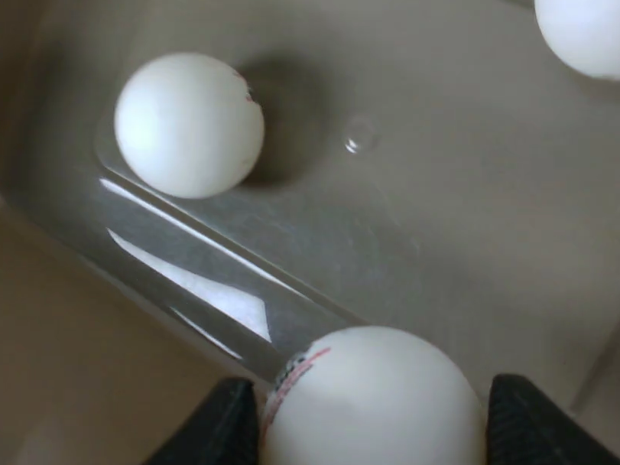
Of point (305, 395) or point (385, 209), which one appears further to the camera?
point (385, 209)

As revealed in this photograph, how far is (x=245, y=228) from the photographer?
0.211 meters

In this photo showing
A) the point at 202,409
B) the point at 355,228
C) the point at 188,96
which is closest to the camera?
the point at 202,409

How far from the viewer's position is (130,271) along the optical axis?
0.227 meters

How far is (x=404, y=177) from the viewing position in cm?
19.1

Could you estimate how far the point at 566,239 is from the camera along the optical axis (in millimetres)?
174

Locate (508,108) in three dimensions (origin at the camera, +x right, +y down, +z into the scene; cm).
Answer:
(5.2, -3.2, 18.0)

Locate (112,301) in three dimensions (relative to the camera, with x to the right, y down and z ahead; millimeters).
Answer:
(-61, 22, 219)

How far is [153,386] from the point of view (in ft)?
0.628

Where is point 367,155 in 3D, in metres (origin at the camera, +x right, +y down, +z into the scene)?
(0.016, -0.022, 0.196)

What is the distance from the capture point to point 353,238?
19.8cm

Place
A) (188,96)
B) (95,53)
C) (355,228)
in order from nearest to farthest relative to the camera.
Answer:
1. (188,96)
2. (355,228)
3. (95,53)

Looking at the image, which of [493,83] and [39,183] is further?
[39,183]

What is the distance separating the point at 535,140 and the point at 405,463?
0.105 m

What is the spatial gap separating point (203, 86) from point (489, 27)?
76mm

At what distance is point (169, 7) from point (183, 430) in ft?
0.532

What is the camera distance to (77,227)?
235mm

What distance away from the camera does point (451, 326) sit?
0.186 m

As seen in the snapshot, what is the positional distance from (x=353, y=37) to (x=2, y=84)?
0.397 ft

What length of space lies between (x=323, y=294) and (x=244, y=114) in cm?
5.7

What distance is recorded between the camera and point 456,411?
0.107 m

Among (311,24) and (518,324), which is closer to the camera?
(518,324)
